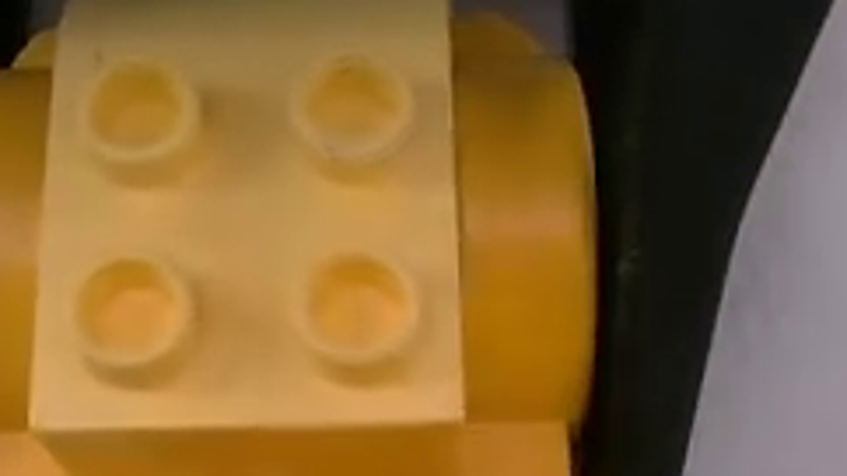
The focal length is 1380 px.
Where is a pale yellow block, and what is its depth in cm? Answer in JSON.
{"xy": [250, 316], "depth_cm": 9.3}
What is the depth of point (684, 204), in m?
0.102
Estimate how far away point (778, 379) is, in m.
0.140
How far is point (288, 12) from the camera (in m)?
0.101
